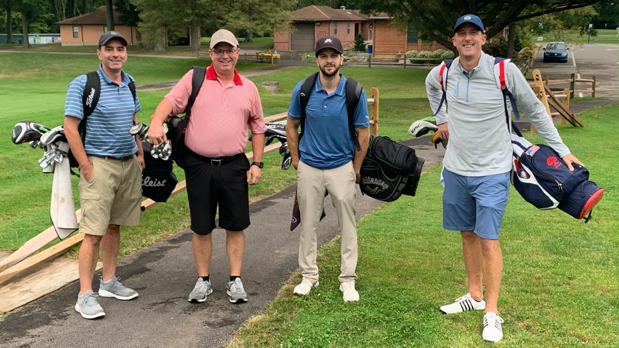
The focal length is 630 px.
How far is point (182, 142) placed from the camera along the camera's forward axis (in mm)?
4809

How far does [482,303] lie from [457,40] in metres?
1.93

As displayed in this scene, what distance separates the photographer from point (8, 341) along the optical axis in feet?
13.6

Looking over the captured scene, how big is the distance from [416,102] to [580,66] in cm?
2790

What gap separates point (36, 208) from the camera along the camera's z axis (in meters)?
7.95

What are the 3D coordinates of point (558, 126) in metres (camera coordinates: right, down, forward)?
(6.96, -1.32, 17.52)

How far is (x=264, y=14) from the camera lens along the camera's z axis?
44406 mm

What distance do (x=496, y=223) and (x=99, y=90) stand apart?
2956mm

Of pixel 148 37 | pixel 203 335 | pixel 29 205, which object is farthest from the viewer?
pixel 148 37

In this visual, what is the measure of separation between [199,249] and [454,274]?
7.24 feet

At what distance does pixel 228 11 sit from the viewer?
143ft

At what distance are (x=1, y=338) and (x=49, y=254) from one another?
1.61 meters

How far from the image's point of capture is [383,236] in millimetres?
6652

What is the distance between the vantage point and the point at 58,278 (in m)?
5.36

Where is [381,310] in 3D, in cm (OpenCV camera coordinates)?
(53, 100, 461)

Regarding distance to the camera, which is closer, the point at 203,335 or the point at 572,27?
the point at 203,335

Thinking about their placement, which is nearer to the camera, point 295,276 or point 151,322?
point 151,322

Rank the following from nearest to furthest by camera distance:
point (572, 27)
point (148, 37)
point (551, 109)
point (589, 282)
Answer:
point (589, 282)
point (551, 109)
point (572, 27)
point (148, 37)

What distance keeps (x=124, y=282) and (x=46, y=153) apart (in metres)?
1.31

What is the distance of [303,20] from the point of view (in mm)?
64188

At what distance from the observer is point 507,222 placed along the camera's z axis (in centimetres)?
727

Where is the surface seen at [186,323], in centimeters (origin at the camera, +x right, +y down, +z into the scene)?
(-87, 106, 446)

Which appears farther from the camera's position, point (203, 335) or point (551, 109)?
point (551, 109)
